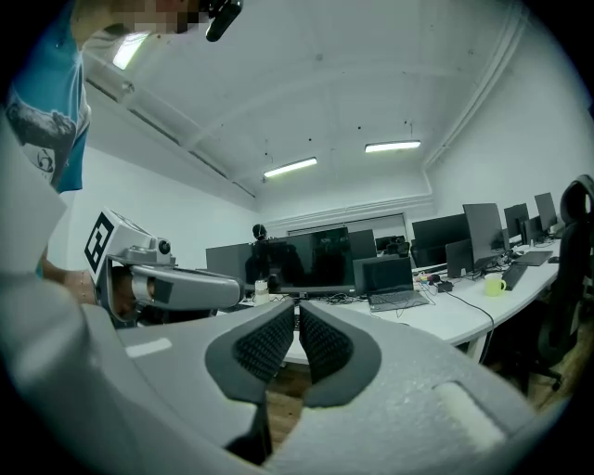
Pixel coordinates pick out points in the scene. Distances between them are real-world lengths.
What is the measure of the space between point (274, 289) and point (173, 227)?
7.082 feet

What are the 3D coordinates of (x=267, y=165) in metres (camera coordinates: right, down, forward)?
(-0.705, -1.690, 3.239)

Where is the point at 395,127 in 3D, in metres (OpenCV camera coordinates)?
(2.089, -2.234, 2.154)

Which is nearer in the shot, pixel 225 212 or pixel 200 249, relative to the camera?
pixel 200 249

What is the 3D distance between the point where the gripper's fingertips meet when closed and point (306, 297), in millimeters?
887

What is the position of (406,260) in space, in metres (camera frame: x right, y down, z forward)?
(0.703, 0.168, 0.749)

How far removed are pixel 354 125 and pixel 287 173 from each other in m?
2.064

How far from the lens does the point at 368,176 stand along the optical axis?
3304mm

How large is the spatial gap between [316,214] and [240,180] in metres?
2.406

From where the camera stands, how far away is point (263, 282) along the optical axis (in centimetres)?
80.6

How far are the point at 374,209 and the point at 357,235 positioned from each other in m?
2.804

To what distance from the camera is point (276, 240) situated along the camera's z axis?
89.5cm

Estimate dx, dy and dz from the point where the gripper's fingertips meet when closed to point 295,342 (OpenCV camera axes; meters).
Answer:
(0.004, 0.369, 0.356)

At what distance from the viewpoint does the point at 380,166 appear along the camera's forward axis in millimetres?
3208

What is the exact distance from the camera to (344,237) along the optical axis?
2.440 ft

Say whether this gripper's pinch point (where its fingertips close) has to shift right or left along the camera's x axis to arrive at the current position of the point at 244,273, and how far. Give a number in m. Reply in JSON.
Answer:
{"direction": "left", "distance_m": 0.378}

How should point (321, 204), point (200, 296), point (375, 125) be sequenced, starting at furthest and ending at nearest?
point (321, 204) > point (375, 125) > point (200, 296)

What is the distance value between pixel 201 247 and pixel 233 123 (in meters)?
2.387

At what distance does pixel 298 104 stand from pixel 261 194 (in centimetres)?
292.2

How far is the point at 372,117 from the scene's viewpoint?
6.639 feet

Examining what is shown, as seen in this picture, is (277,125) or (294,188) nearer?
(277,125)

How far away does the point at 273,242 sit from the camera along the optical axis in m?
0.901

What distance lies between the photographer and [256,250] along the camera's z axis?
953 mm

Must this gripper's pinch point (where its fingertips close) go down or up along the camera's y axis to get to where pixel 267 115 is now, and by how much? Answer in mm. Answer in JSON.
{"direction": "up", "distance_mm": 2138}

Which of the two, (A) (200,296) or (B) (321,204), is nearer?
(A) (200,296)

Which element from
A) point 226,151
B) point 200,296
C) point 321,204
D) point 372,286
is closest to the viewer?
point 200,296

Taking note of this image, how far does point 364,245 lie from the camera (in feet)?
3.436
